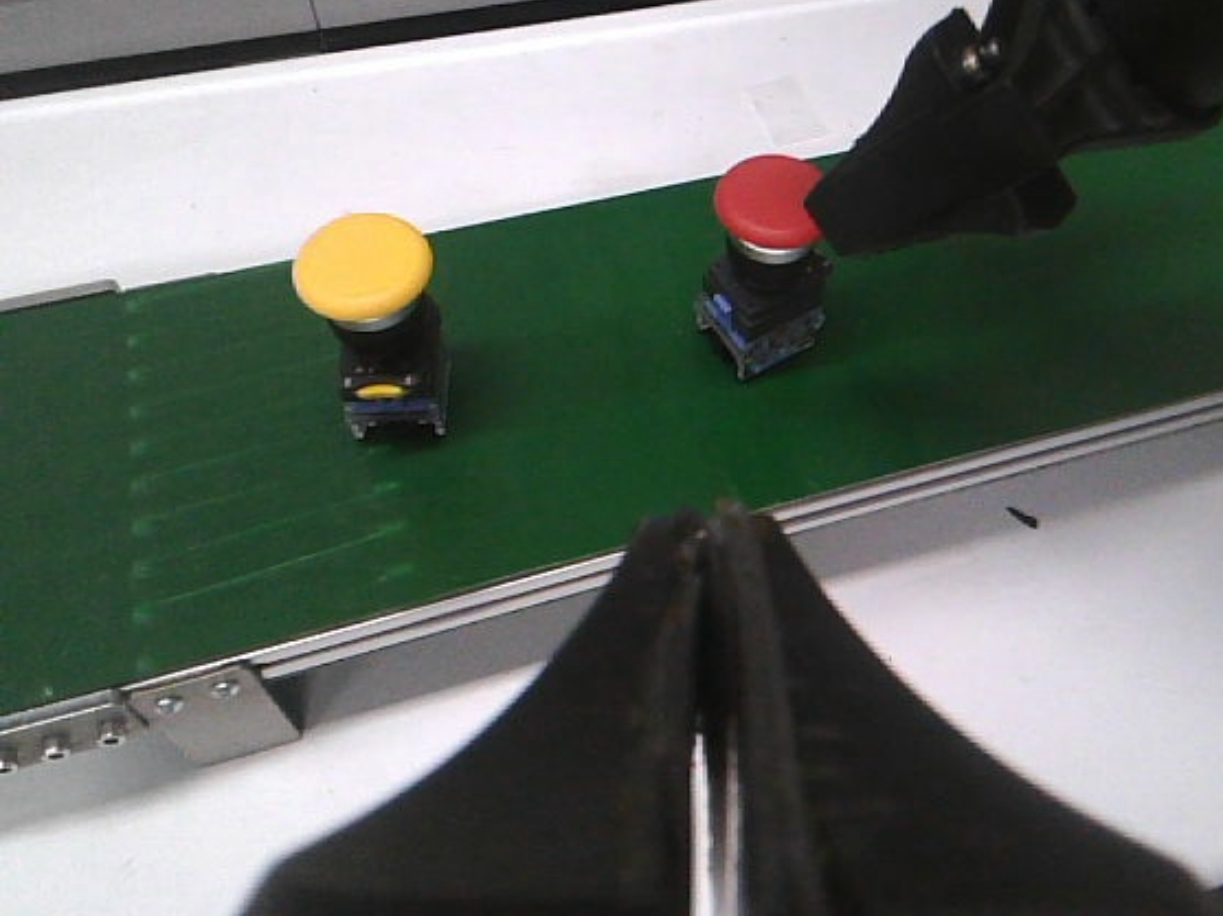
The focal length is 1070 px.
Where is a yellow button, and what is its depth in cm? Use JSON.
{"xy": [363, 266], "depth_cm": 29.3}
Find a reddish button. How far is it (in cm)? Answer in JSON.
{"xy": [758, 200], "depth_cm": 32.3}
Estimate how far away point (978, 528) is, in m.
0.43
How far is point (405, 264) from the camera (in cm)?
29.5
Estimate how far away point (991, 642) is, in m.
0.40
